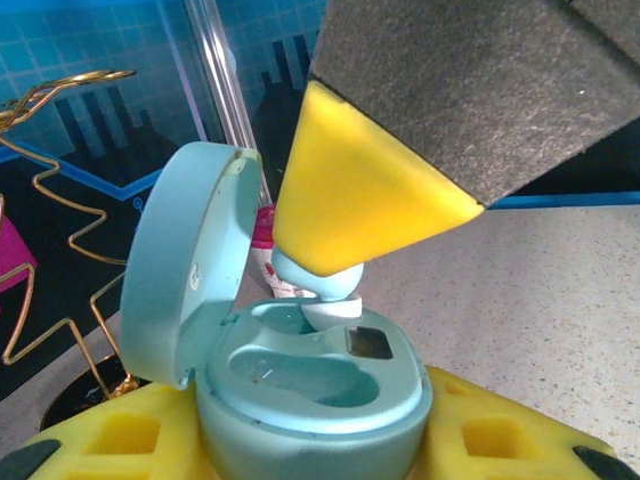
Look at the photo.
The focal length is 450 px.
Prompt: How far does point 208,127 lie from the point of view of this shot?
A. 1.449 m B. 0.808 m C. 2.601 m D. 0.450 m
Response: B

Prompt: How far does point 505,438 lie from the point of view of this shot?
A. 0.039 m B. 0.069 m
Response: B

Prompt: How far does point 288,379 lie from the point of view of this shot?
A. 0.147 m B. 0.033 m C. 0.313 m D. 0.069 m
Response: D

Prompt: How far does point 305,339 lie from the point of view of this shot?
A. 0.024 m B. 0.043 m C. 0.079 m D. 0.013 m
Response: C

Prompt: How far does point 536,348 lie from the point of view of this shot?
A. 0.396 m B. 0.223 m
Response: A

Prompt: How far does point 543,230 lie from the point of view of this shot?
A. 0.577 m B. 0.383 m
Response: A

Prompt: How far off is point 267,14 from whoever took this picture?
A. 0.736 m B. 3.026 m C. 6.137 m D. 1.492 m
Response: A

